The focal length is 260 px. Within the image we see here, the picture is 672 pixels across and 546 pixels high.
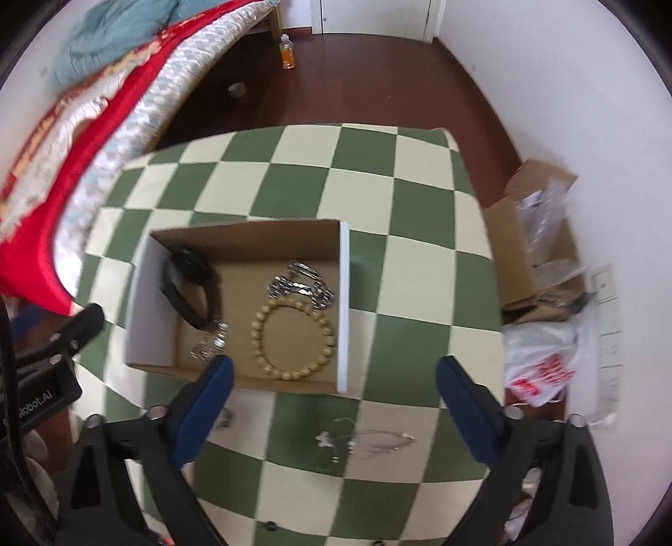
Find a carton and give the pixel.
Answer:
[538, 235]

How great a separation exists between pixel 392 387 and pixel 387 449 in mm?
62

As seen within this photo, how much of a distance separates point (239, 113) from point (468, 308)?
48.76 inches

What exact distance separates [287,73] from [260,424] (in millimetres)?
1575

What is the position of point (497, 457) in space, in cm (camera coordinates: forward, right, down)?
(5.4, 4.9, 5.2)

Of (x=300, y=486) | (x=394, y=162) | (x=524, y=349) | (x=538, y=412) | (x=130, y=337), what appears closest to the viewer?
(x=130, y=337)

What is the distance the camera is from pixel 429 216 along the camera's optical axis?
0.876 feet

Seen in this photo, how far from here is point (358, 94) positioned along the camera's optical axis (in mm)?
979

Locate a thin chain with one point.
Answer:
(370, 441)

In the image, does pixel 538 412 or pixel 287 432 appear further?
pixel 538 412

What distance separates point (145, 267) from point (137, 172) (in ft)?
0.849

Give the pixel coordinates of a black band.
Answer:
(189,286)

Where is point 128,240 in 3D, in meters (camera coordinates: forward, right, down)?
(0.269, -0.282, -0.061)

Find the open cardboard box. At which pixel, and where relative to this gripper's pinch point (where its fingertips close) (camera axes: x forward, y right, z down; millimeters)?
(343, 303), offset (39, 5, -25)

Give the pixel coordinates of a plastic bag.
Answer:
[542, 370]

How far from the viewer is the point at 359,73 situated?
3.448ft

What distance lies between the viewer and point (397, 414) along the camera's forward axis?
0.211 m

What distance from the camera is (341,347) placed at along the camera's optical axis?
15.9cm

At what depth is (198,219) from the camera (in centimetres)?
27.2

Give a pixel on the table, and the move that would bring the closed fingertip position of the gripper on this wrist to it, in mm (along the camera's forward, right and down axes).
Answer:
(416,269), offset (120, 81, -52)

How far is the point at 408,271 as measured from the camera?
0.817 feet

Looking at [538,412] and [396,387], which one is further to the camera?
[538,412]

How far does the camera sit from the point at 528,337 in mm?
526
